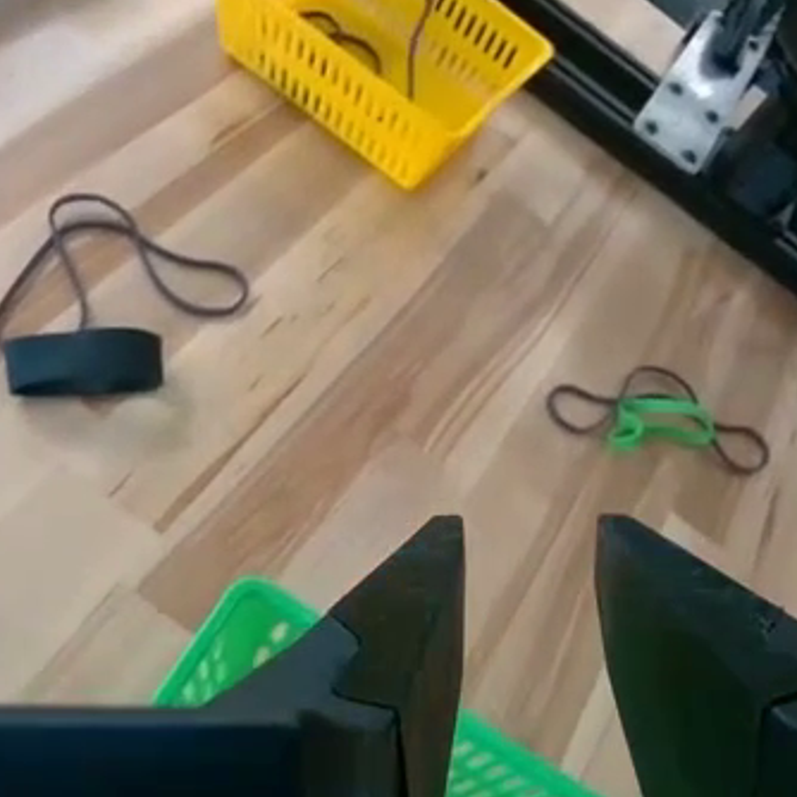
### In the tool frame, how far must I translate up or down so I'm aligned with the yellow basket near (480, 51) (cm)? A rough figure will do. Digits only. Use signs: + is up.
10

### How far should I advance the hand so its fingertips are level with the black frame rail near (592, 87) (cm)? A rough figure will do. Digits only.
43

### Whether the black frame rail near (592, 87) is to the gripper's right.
yes

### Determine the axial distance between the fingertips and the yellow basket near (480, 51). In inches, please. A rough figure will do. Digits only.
15

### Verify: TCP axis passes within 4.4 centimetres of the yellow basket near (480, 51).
no

